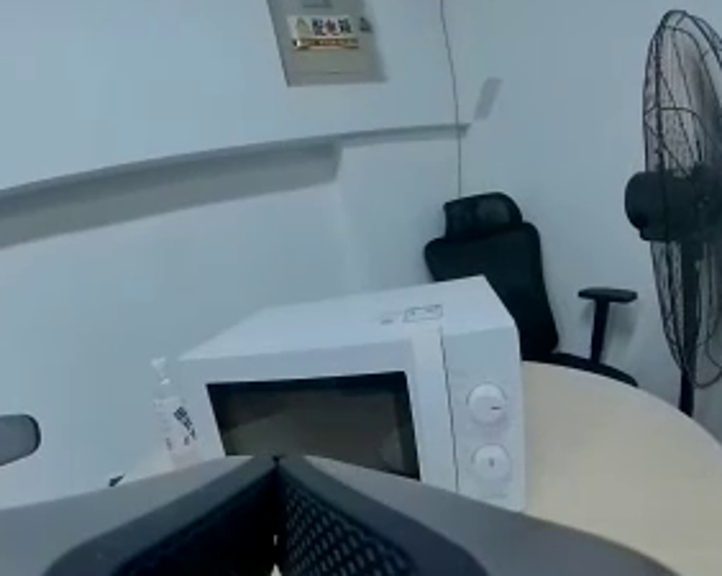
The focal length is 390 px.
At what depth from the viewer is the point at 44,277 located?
101.1 centimetres

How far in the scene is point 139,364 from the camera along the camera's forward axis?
3.876 feet

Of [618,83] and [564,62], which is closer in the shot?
[618,83]

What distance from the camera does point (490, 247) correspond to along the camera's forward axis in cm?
157.6

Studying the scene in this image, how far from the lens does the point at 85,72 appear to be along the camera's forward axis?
36.08 inches

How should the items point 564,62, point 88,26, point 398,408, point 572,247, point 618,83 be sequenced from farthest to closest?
point 572,247 → point 564,62 → point 618,83 → point 88,26 → point 398,408

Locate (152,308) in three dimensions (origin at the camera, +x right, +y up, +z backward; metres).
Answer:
(-0.709, -0.076, -1.197)

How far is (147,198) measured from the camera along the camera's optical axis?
1.17 metres

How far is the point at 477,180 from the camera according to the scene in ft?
5.67

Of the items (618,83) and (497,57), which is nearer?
(618,83)

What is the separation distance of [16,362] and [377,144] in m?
1.56

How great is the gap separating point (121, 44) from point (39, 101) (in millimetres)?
327

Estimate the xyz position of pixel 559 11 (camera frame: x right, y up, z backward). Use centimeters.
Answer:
(78.5, 100.6, -122.4)

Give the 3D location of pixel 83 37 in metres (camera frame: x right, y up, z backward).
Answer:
(-0.860, 0.819, -0.896)

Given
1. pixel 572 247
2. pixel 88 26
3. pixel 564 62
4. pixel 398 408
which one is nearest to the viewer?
pixel 398 408

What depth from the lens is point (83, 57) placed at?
906mm

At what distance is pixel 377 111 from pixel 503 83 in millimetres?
588

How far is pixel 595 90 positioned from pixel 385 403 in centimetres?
141.1

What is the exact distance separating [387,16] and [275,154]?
0.81 m

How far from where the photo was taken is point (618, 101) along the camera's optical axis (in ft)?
3.88

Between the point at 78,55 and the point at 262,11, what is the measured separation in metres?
0.68

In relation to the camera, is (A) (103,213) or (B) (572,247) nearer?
(A) (103,213)

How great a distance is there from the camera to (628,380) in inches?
53.05
